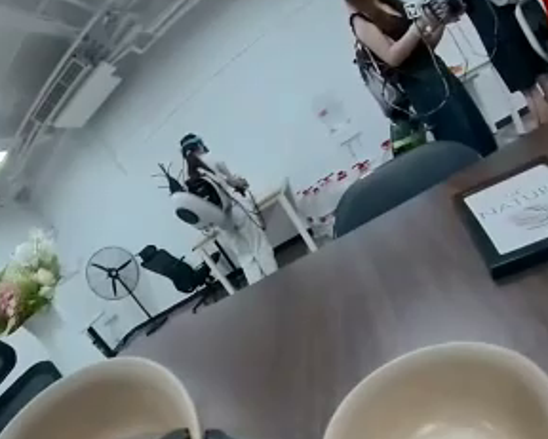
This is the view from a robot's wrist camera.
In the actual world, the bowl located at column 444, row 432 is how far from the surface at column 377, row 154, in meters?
A straight line from the bowl located at column 444, row 432 to the surface at column 377, row 154 would be 2.98 meters long.
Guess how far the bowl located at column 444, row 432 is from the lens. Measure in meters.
The distance from the camera to the bowl located at column 444, row 432 is 0.14 meters.
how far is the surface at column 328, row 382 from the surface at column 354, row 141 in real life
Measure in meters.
Between the surface at column 354, row 141 and the surface at column 328, row 382, the distance is 2.94 meters.
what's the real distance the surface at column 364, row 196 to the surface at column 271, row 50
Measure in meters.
The distance of the surface at column 364, row 196 from the surface at column 271, row 50 is about 2.69 meters.
